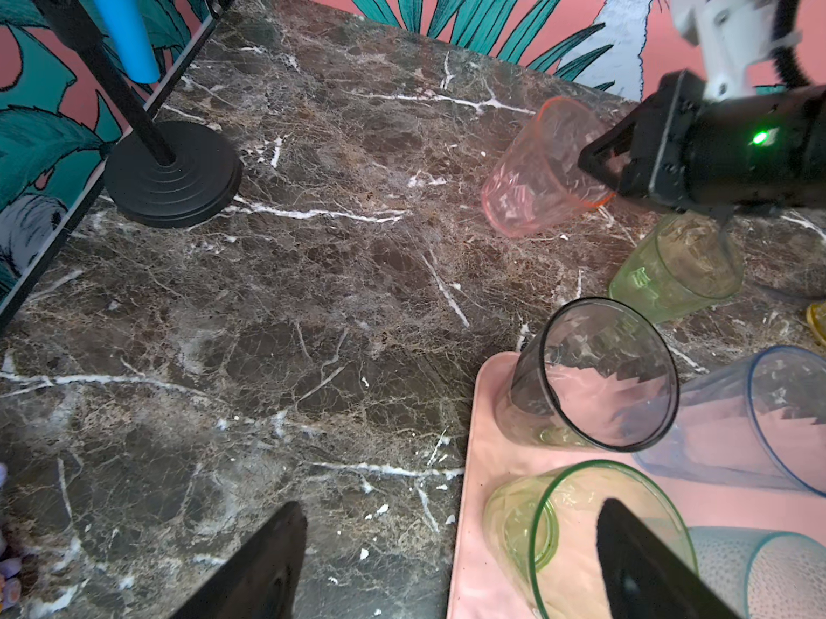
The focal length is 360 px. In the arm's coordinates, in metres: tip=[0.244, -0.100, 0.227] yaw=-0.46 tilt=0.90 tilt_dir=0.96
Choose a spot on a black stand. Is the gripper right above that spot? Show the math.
Black stand: at (173, 176)
Going straight down, the gripper lands at: (393, 498)
Error right in the picture ≈ -0.217 m
Error up in the picture ≈ 0.258 m
Picture right, in the arm's axes = (cos(yaw), sin(yaw)) = (cos(-0.46), sin(-0.46)) = (0.896, -0.444)
Picture up, in the arm's axes = (-sin(yaw), cos(yaw)) = (0.444, 0.896)
Move = error right * picture right + error up * picture up = -0.217 * (0.896, -0.444) + 0.258 * (0.444, 0.896) = (-0.080, 0.328) m
Target = tip + move = (0.244, -0.100) + (-0.080, 0.328) = (0.164, 0.228) m
Distance to move = sqrt((-0.080)^2 + 0.328^2) = 0.338 m
Lined up (within 0.02 m)? 0.338 >= 0.02, so no
